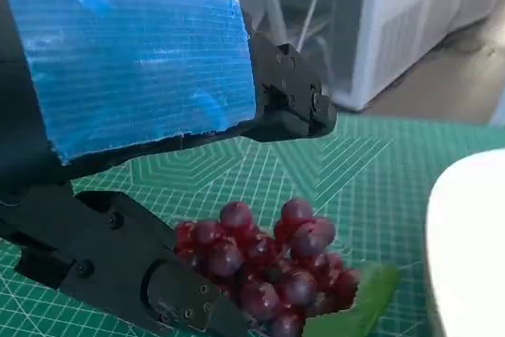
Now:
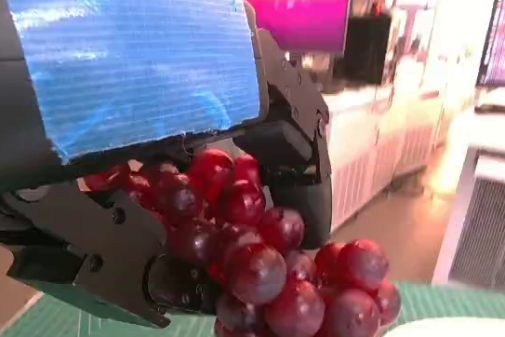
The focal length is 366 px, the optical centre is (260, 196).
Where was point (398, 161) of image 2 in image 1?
[456, 10]
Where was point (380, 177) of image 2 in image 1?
[434, 29]
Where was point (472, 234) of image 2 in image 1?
out of view
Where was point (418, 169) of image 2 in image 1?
[479, 19]
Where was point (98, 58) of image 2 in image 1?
moved
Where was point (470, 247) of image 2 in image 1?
out of view
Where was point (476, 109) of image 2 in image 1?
out of view
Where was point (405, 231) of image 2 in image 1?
[456, 92]
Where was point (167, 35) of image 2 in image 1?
moved
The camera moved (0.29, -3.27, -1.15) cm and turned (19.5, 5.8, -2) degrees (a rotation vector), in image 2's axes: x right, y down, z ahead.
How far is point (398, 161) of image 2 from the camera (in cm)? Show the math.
Same point in image 1: (456, 10)
Lens distortion: small
With the camera's turn undone = (456, 10) rotated by (-19.5, -5.8, 2) degrees = (398, 158)
Parallax in y = 158 − 161 = -3 px, too small to triangulate
Depth ≈ 278.6 cm
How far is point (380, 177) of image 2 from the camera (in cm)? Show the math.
Same point in image 1: (434, 29)
Lens distortion: small
With the camera's turn undone = (434, 29) rotated by (-19.5, -5.8, 2) degrees = (381, 172)
Parallax in y = 172 − 177 = -5 px, too small to triangulate
Depth ≈ 255.7 cm
